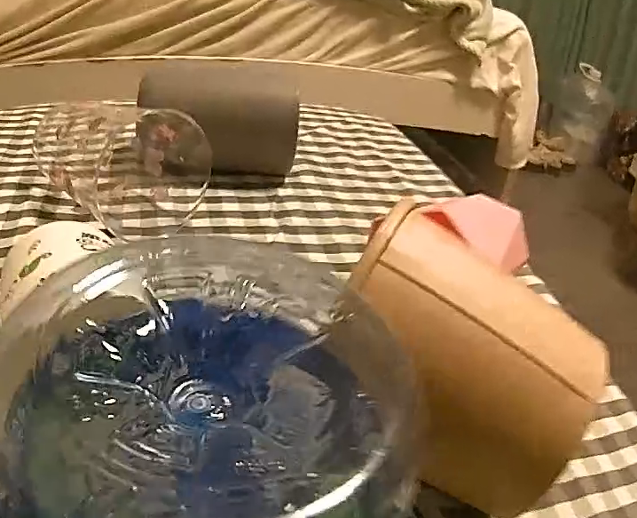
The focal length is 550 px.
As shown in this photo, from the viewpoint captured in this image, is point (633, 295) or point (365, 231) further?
point (633, 295)

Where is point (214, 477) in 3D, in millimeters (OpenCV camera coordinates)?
(-14, 30, 70)

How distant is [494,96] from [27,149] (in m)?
1.34

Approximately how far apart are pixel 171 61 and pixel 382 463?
1.19 meters

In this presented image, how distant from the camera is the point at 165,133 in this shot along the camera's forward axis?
0.33 metres

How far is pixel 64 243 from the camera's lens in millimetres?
178

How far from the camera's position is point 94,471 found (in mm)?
66

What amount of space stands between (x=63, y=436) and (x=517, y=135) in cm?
158.7

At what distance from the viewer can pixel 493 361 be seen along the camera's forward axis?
15.2 cm

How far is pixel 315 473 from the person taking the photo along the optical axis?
0.243ft

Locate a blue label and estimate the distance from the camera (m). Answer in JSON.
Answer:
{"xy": [199, 428], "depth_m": 0.075}

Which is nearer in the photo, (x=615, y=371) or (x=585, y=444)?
(x=585, y=444)

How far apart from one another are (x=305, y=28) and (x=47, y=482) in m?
1.27

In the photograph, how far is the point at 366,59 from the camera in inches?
50.82

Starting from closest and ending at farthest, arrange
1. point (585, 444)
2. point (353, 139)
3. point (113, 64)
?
point (585, 444), point (353, 139), point (113, 64)

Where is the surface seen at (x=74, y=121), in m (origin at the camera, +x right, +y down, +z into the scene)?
(-0.194, -0.119, 0.409)

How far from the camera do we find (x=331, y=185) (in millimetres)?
384

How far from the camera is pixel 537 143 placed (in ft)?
7.41
